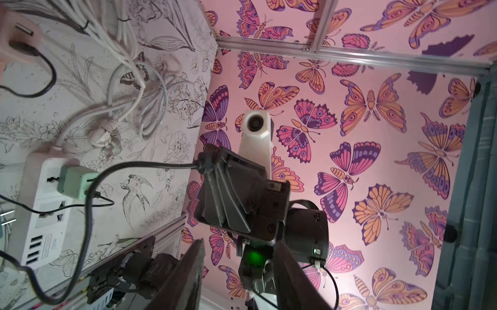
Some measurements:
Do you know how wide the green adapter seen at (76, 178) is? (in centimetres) around 4.9 centimetres
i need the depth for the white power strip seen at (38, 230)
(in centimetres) around 25.1 centimetres
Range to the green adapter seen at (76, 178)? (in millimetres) around 253 millimetres
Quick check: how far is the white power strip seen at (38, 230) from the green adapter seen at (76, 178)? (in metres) around 0.089 metres
